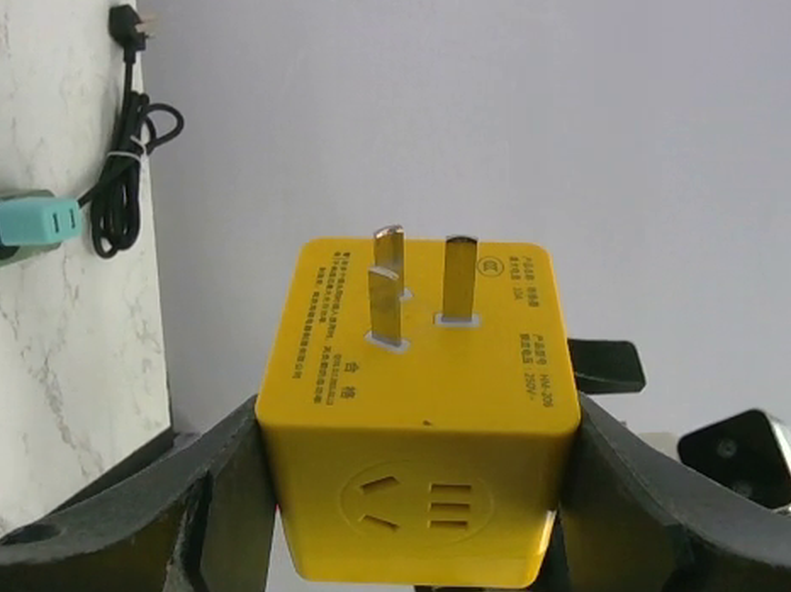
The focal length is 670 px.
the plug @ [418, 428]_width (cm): 6
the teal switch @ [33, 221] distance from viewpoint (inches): 16
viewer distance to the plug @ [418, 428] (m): 0.11
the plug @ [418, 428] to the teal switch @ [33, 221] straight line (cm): 40
